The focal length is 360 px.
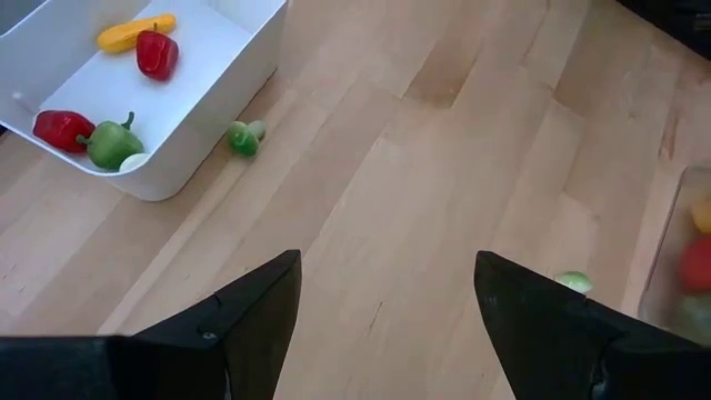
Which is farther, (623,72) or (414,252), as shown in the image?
(623,72)

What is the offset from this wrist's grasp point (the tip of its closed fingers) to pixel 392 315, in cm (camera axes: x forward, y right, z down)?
(18.4, 1.8, 7.2)

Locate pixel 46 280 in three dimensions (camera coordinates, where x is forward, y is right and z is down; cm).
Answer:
(25.0, -22.0, 5.4)

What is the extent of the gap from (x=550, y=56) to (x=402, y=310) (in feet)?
1.113

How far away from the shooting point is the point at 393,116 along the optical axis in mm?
346

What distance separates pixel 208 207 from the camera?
0.941ft

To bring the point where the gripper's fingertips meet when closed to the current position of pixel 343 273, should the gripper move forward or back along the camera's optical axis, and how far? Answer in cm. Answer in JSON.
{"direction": "forward", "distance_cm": 18.5}

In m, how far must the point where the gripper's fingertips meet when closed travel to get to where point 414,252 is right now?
0.208

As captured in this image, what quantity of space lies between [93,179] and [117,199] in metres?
0.024

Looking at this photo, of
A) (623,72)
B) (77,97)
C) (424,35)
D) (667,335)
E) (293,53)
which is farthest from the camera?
(623,72)

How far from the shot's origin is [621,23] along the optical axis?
456 mm

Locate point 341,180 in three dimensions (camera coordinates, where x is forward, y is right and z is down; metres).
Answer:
(0.317, -0.015, -0.020)

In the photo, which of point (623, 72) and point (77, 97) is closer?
point (77, 97)

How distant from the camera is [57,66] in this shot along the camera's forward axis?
0.897ft

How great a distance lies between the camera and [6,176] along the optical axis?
26.2cm

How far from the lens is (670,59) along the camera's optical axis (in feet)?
1.499

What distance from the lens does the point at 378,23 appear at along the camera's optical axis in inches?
14.72

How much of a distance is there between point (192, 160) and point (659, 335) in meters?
0.282

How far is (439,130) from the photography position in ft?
1.155

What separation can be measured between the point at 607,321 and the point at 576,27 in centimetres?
49.4

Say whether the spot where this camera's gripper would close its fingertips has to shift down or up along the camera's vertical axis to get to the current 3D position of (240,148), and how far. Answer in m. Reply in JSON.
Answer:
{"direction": "up", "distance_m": 0.064}

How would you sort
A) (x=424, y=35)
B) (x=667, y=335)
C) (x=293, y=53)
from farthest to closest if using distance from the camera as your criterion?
(x=424, y=35) > (x=293, y=53) > (x=667, y=335)

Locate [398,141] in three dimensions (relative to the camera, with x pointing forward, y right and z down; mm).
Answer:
(339, 37, -59)

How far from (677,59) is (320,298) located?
542mm

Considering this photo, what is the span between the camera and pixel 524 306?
0.260 feet

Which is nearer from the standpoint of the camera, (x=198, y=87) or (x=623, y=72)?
(x=198, y=87)

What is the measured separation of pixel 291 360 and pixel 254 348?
21.8 cm
